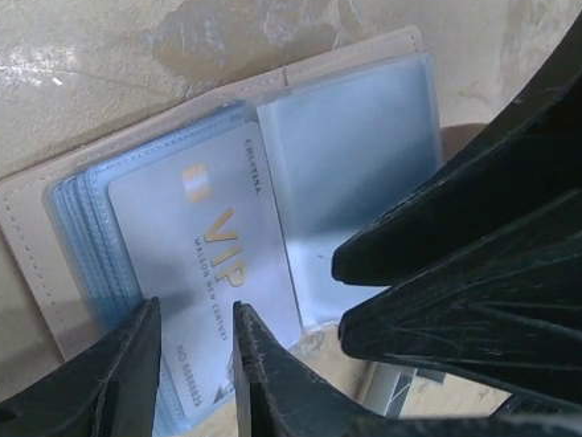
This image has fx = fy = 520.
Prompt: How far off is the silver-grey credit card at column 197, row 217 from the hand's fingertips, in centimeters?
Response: 2.8 cm

